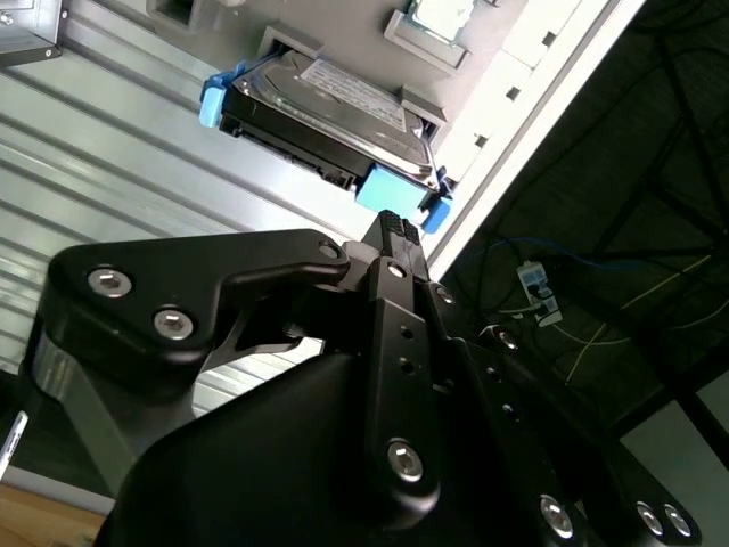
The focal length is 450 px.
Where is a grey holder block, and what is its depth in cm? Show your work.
Position in the image: (444, 56)
Endpoints: (388, 22), (461, 64)
Size in pixels = √((461 − 388)² + (64 − 22)²) = 84 px
Physical size ≈ 5.6 cm
Distance = focal length × physical size ÷ size in pixels = 450 × 5.6 ÷ 84 = 30.0 cm
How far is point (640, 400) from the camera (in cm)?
160.4
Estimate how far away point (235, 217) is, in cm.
38.8
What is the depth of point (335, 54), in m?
0.310
